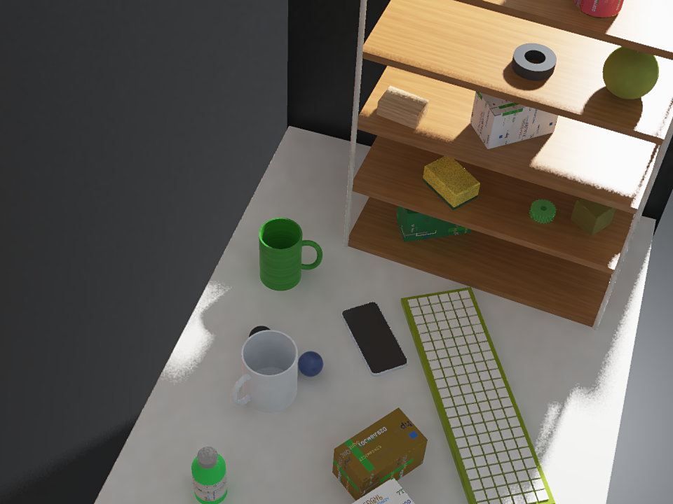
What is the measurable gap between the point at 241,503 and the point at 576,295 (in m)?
0.707

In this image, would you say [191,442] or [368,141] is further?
[368,141]

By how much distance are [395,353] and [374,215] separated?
311 millimetres

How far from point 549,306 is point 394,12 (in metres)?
0.591

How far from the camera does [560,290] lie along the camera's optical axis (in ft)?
6.325

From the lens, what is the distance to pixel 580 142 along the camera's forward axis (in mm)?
1746

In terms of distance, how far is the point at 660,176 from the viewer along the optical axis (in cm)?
200.9

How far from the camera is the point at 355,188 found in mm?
1869

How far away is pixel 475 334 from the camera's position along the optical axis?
185.8 centimetres

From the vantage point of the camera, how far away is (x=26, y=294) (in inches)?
112.76

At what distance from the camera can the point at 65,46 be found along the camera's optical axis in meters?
3.517

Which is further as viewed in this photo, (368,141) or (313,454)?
(368,141)

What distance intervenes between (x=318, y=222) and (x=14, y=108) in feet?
5.427

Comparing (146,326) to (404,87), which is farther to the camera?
(146,326)

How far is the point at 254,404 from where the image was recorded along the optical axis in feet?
5.746

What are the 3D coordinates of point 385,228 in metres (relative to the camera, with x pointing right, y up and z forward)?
(0.091, 0.044, 2.006)

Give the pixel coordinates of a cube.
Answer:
(592,215)

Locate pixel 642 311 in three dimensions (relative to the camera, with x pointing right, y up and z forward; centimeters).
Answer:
(82.7, -16.2, 291.1)
